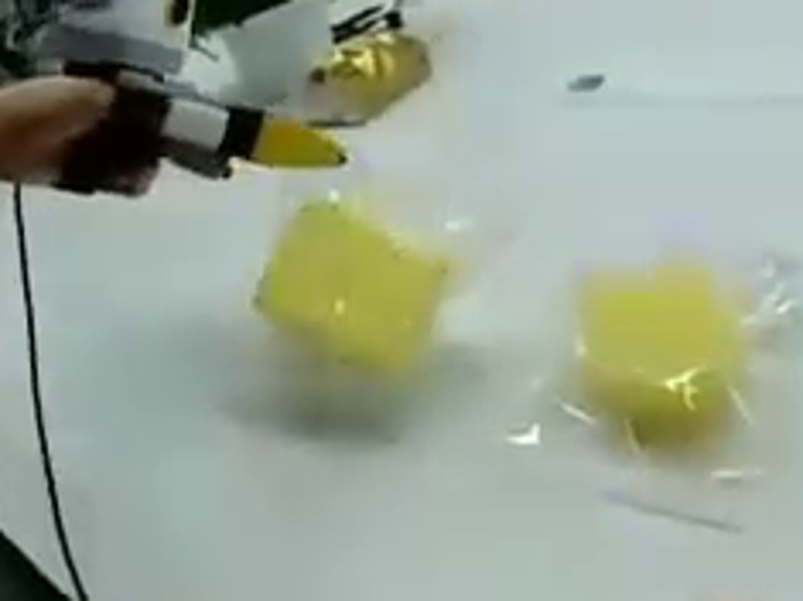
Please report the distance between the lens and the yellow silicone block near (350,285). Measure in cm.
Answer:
approx. 39.5 centimetres
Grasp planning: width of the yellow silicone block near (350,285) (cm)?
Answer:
approx. 9.7 centimetres
